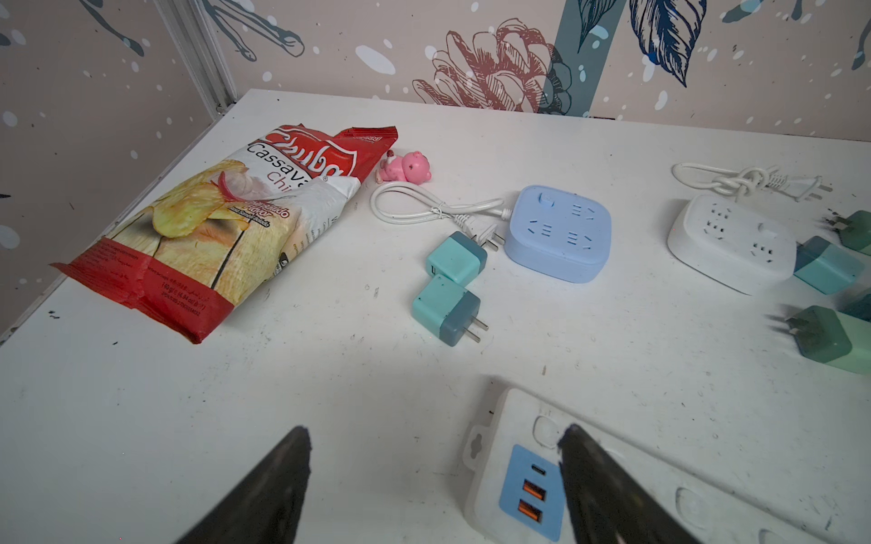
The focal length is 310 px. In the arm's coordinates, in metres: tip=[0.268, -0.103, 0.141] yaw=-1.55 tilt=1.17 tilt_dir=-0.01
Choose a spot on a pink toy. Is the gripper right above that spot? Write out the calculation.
Pink toy: at (400, 168)
Spot straight below the gripper: (417, 493)
Error right in the image ≈ -0.028 m
Error up in the image ≈ 0.296 m
Image right, in the arm's axes = (cos(yaw), sin(yaw)) = (cos(-1.55), sin(-1.55)) = (0.021, -1.000)
Image up, in the arm's axes = (-sin(yaw), cos(yaw)) = (1.000, 0.021)
Move = error right × image right + error up × image up = -0.028 × (0.021, -1.000) + 0.296 × (1.000, 0.021) = (0.295, 0.034) m
New position = tip + move = (0.268, -0.103) + (0.295, 0.034) = (0.563, -0.069) m
Distance to move = √(0.295² + 0.034²) = 0.297 m
Lined up (within 0.02 m)? 0.297 ≥ 0.02, so no
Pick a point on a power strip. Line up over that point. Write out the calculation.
Power strip: at (509, 450)
Spot straight below the gripper: (417, 493)
Error right in the image ≈ 0.055 m
Error up in the image ≈ 0.018 m
Image right, in the arm's axes = (cos(yaw), sin(yaw)) = (cos(-1.55), sin(-1.55)) = (0.021, -1.000)
Image up, in the arm's axes = (-sin(yaw), cos(yaw)) = (1.000, 0.021)
Move = error right × image right + error up × image up = 0.055 × (0.021, -1.000) + 0.018 × (1.000, 0.021) = (0.019, -0.055) m
New position = tip + move = (0.268, -0.103) + (0.019, -0.055) = (0.287, -0.158) m
Distance to move = √(0.019² + (-0.055)²) = 0.058 m
Lined up before the move (within 0.02 m)? 0.058 ≥ 0.02, so no
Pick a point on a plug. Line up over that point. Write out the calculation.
Plug: at (446, 307)
Spot straight below the gripper: (417, 493)
Error right in the image ≈ 0.019 m
Error up in the image ≈ 0.115 m
Image right, in the arm's axes = (cos(yaw), sin(yaw)) = (cos(-1.55), sin(-1.55)) = (0.021, -1.000)
Image up, in the arm's axes = (-sin(yaw), cos(yaw)) = (1.000, 0.021)
Move = error right × image right + error up × image up = 0.019 × (0.021, -1.000) + 0.115 × (1.000, 0.021) = (0.115, -0.017) m
New position = tip + move = (0.268, -0.103) + (0.115, -0.017) = (0.383, -0.120) m
Distance to move = √(0.115² + (-0.017)²) = 0.116 m
Lined up before the move (within 0.02 m)? 0.116 ≥ 0.02, so no
